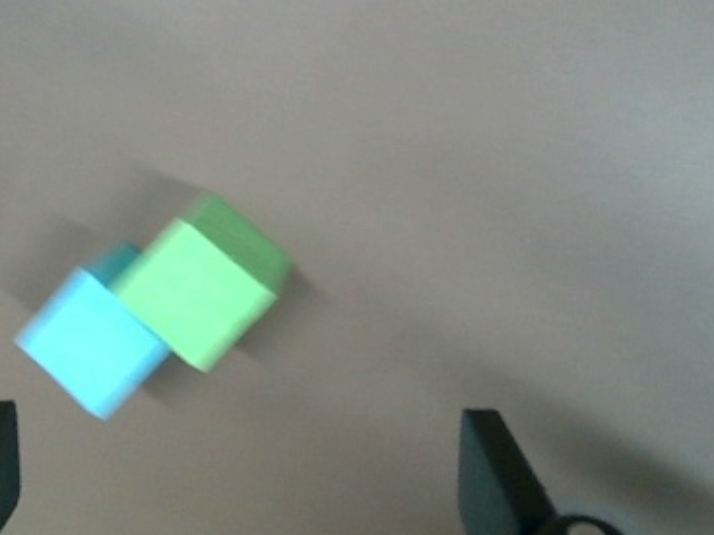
**In the wrist view, how should the gripper be shifted to sit in line with the green block at x=214, y=218?**
Left: 2.9 cm, up: 1.1 cm.

**What forward advance puts the fingertips level with the green cube at x=210, y=276?**
21.8 cm.

**In which direction and by how much should the end effector translate sideways to align with the light blue cube at x=84, y=338?**
Left: 9.8 cm.

**Forward distance along the tool axis, fingertips to the light blue cube at x=84, y=338?**
23.2 cm.

**Does the direction the gripper faces take it within 5 cm of the green cube at x=210, y=276?**
Yes.

